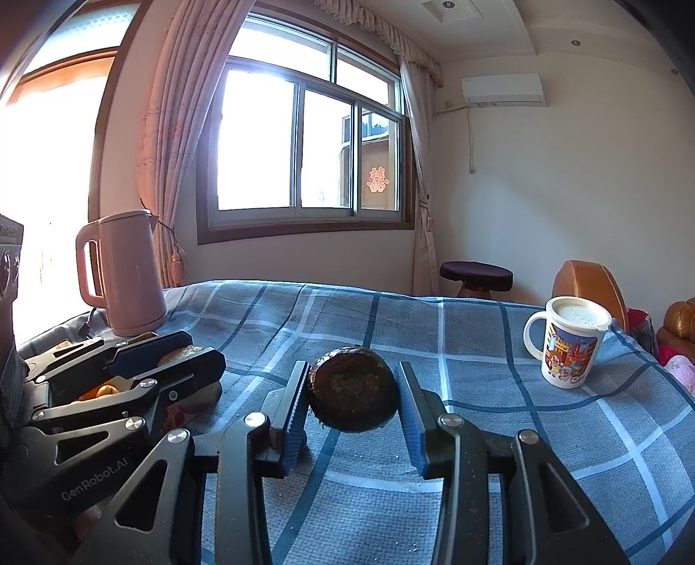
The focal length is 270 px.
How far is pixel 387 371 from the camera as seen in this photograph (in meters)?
0.109

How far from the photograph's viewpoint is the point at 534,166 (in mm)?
1666

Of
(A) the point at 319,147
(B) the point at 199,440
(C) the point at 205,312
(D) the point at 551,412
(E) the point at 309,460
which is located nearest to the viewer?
(B) the point at 199,440

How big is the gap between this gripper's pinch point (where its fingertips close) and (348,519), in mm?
112

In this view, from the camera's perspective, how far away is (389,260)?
219.1cm

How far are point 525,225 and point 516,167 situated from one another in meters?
0.532

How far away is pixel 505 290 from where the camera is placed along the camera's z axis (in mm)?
1779

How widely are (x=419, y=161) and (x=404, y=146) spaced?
0.203 meters

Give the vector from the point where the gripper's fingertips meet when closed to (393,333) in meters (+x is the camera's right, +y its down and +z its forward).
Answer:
(0.061, 0.012, 0.251)

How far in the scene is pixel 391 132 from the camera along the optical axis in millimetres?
2047

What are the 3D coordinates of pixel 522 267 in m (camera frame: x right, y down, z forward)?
(1.515, -0.278, 1.991)

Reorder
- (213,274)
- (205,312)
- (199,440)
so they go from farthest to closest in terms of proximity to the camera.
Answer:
(213,274) → (205,312) → (199,440)

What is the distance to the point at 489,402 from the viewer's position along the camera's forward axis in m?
0.248

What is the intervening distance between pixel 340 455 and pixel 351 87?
7.637 feet

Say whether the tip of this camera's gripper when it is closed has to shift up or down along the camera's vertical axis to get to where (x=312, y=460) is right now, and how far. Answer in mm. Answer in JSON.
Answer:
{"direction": "down", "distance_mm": 94}

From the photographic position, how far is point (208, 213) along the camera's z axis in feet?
3.690

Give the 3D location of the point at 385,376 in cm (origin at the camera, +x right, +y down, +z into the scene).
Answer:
(1.5, 3.2, 10.7)

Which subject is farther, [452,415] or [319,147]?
[319,147]

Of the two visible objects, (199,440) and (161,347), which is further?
(161,347)

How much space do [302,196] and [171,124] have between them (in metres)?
0.944

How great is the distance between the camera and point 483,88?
1624mm

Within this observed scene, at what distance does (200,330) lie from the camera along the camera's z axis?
0.403m

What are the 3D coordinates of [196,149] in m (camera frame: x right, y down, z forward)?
(-0.719, -0.699, 0.944)

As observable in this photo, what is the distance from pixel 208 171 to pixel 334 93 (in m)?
1.100

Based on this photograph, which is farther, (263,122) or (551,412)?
(263,122)

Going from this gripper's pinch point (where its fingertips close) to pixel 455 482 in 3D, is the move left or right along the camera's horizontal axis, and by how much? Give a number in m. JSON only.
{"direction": "right", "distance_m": 0.025}

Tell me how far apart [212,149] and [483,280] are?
1.930 m
